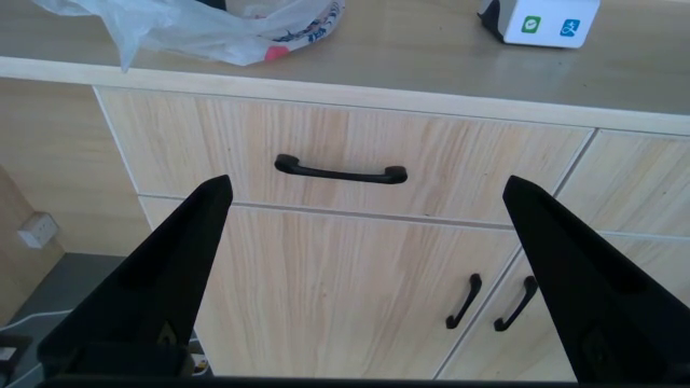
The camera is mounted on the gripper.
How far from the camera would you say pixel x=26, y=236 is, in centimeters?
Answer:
102.9 cm.
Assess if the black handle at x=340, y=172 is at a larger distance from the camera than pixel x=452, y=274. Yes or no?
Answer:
No.
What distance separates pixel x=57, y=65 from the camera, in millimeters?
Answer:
288 mm.
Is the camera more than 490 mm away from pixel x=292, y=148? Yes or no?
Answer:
No.
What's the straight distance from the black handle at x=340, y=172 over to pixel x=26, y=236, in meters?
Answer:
1.164 m.
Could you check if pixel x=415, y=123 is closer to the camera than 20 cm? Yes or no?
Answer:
No.
